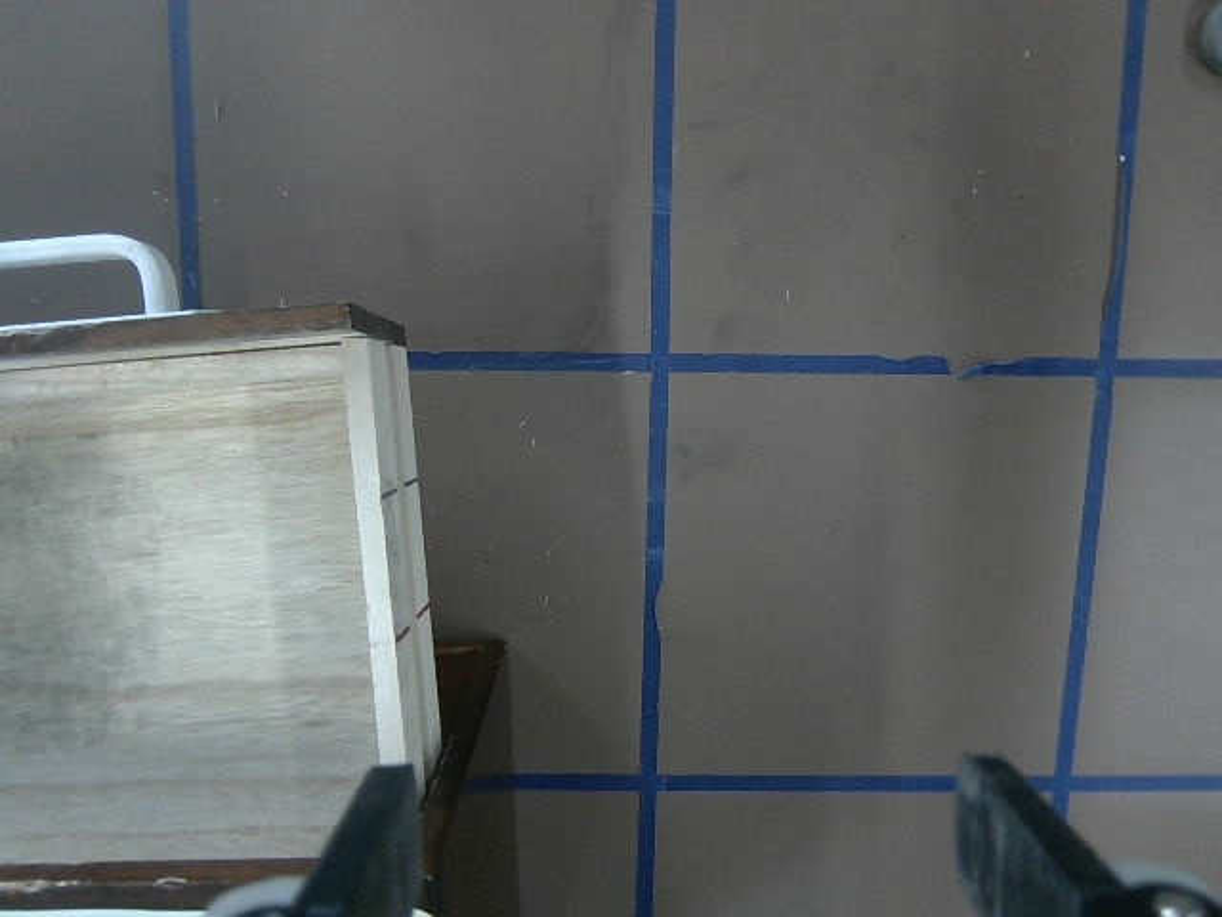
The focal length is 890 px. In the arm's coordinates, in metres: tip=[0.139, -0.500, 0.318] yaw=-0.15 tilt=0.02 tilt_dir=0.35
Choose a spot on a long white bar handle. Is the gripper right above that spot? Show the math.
Long white bar handle: pixel (69, 249)
Going straight down, the gripper lands at: (632, 511)
Gap right in the picture ≈ -0.202 m
Gap up in the picture ≈ 0.123 m
Picture right, in the arm's axes = (cos(yaw), sin(yaw)) = (cos(-0.15), sin(-0.15)) = (0.989, -0.149)
Picture up, in the arm's axes = (-sin(yaw), cos(yaw)) = (0.149, 0.989)
Move = gap right × picture right + gap up × picture up = -0.202 × (0.989, -0.149) + 0.123 × (0.149, 0.989) = (-0.181, 0.152) m
New position = tip + move = (0.139, -0.500) + (-0.181, 0.152) = (-0.042, -0.348) m
Length of the move = √((-0.181)² + 0.152²) = 0.236 m
Lined up (within 0.02 m)? 0.236 ≥ 0.02, so no
